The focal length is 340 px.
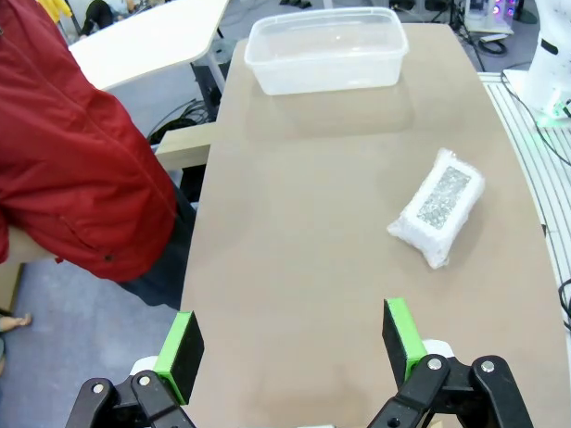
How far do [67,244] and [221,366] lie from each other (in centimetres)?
38.0

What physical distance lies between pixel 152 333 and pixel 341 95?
1388 mm

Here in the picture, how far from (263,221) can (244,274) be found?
0.309 ft

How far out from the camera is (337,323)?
0.446 m

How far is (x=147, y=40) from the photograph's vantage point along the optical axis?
1.048m

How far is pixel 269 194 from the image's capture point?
1.896ft

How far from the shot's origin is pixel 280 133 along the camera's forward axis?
2.114 ft

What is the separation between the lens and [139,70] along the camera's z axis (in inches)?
36.56

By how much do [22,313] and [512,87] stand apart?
275.9cm

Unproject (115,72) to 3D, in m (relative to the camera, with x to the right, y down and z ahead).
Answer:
(-0.578, -0.483, 0.976)

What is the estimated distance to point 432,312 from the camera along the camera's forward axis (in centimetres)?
42.6

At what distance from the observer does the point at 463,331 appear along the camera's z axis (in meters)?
0.403

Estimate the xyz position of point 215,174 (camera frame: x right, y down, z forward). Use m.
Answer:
(-0.132, -0.074, 0.624)

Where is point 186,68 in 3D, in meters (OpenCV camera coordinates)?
(-0.803, -1.190, 2.490)

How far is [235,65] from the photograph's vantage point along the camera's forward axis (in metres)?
0.803

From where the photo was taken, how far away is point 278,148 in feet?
2.051

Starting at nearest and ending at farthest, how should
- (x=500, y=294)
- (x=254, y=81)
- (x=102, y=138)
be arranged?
1. (x=500, y=294)
2. (x=102, y=138)
3. (x=254, y=81)

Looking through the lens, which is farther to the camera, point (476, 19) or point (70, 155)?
point (476, 19)

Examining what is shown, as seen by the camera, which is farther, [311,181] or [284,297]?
[311,181]

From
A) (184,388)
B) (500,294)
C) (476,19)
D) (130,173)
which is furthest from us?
(476,19)

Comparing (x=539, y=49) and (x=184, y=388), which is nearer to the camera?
(x=184, y=388)

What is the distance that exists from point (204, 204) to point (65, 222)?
262mm

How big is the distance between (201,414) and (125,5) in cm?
447.5
